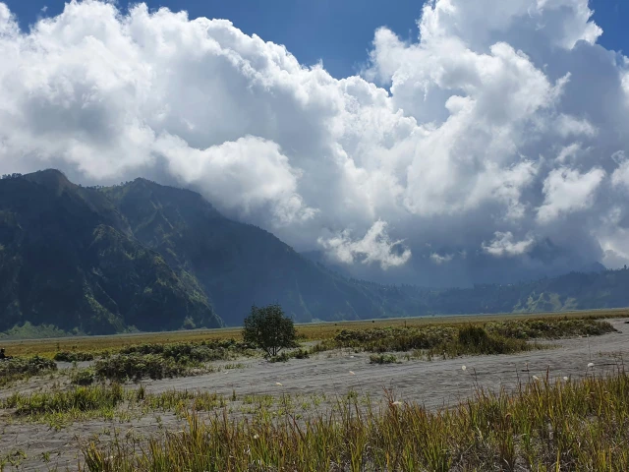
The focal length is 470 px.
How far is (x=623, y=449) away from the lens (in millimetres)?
5402

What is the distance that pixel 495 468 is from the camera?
5.83m

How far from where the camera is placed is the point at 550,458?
19.8 feet

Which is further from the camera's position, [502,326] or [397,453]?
[502,326]

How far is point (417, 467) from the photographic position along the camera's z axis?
19.1 feet

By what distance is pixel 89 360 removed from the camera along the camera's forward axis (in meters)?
45.9

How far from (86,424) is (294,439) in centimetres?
882

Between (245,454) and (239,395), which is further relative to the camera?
(239,395)

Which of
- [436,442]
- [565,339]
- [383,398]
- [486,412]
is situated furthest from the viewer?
[565,339]

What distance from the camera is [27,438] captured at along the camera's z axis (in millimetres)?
11407

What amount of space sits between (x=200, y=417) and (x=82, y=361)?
37.3m

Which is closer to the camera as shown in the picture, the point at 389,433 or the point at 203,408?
the point at 389,433

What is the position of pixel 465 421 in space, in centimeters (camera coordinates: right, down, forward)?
(234, 287, 717)

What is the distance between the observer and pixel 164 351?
39.6 meters

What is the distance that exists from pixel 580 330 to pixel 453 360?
27.8 meters

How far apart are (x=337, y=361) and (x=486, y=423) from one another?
23330mm

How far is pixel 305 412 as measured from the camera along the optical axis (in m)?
13.2

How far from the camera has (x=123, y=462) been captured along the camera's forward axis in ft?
23.0

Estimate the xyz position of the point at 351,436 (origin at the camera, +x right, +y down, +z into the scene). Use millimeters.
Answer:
(561, 3032, 7068)

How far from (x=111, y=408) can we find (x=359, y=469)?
12.1 metres

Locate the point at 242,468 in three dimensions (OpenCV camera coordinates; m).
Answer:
(-0.94, 3.05, 6.16)

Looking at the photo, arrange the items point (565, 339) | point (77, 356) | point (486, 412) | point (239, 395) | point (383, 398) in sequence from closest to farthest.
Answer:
point (486, 412) → point (383, 398) → point (239, 395) → point (565, 339) → point (77, 356)

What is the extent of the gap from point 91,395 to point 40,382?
41.8ft
